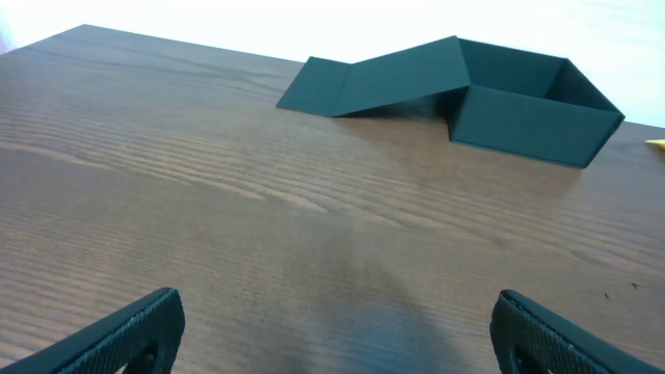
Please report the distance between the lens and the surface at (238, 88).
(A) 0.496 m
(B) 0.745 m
A
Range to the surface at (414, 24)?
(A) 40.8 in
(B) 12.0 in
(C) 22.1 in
C
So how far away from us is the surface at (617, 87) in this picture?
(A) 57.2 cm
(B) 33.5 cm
A
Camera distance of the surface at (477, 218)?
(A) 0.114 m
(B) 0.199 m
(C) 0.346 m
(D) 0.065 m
C
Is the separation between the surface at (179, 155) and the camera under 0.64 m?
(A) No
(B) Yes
B
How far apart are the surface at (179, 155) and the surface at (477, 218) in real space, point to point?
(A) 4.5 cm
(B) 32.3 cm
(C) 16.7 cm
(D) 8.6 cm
B
